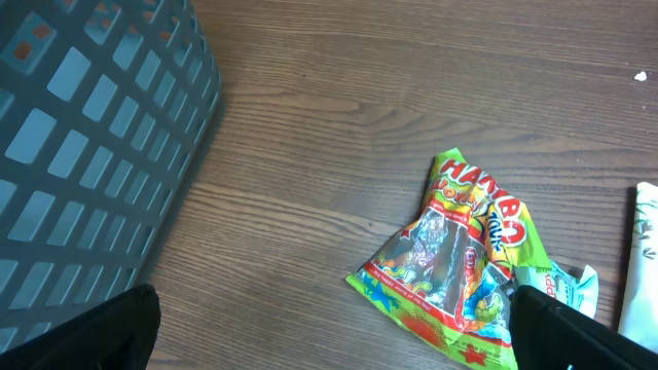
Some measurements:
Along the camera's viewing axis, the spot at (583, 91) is 0.342 m out.
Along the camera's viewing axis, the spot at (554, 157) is 0.324 m out.
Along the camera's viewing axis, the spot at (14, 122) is 0.153 m out.
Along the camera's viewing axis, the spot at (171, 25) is 0.234 m out.
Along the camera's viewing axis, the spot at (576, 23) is 0.368 m out.
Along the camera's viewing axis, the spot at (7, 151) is 0.153 m out.
